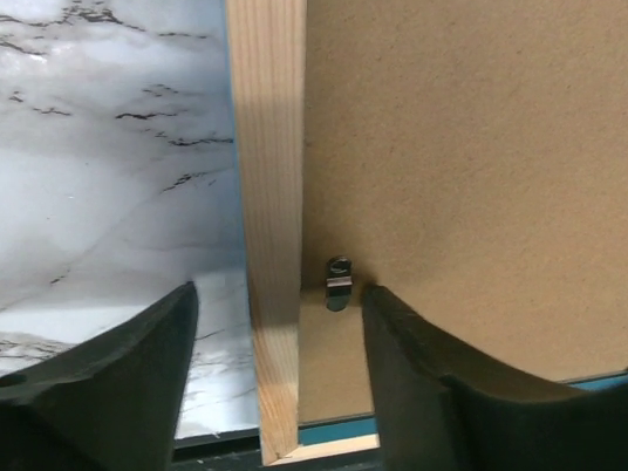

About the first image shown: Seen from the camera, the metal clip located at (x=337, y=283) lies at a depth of 15 centimeters.
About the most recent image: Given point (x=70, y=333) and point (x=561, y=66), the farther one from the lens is point (x=70, y=333).
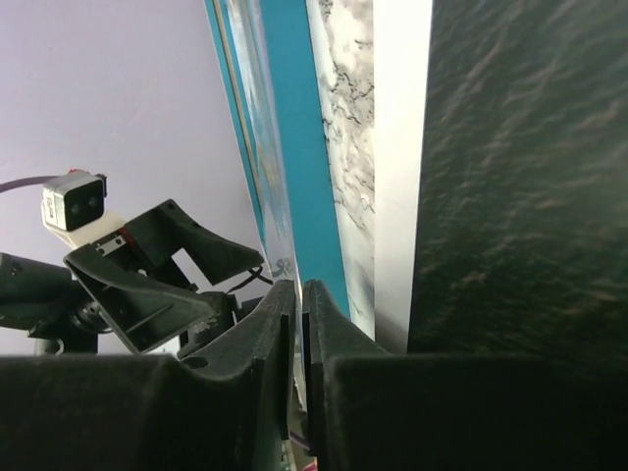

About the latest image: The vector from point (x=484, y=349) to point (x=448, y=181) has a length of 3 centimeters.
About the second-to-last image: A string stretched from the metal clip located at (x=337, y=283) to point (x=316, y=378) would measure 6 centimeters.
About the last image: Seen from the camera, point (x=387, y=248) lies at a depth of 9 centimeters.
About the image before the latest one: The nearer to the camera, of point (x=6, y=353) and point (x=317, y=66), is point (x=317, y=66).
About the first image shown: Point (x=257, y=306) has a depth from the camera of 13 centimeters.
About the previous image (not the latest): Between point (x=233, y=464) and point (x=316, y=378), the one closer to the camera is point (x=316, y=378).
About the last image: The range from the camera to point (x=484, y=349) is 6 centimeters.
